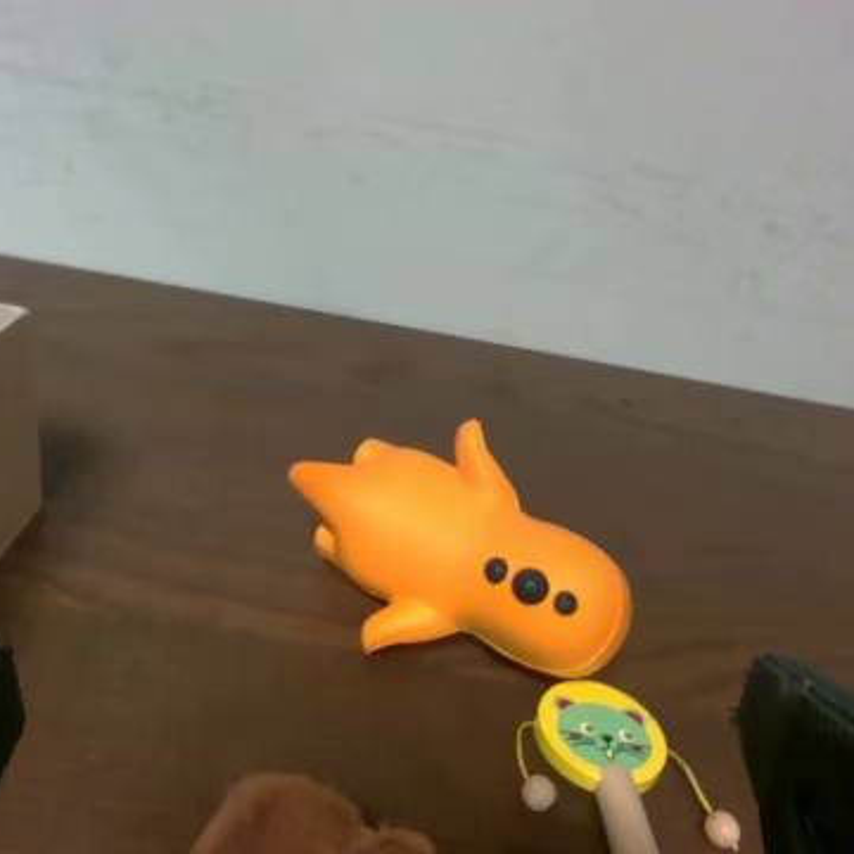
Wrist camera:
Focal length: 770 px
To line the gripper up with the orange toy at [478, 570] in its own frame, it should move 4 cm to the right and 11 cm down.
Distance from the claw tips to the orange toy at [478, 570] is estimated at 21 cm.
